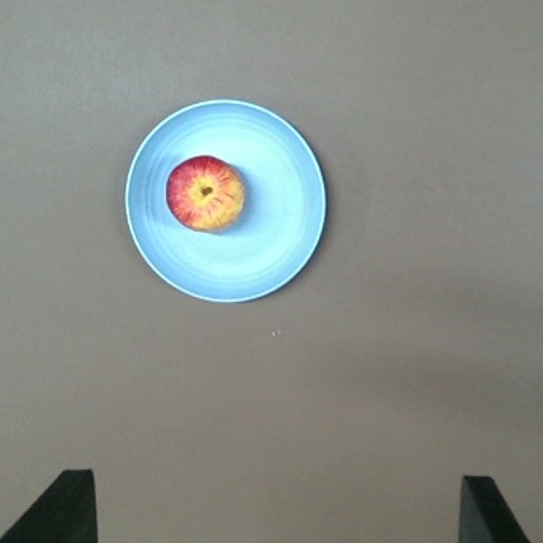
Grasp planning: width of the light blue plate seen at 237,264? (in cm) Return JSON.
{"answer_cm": 20.0}
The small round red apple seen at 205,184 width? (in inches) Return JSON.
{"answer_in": 2.8}
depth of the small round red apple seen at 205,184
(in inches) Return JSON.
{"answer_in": 22.7}
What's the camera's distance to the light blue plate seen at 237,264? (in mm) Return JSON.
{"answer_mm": 641}
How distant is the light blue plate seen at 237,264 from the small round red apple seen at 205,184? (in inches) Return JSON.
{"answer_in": 3.9}
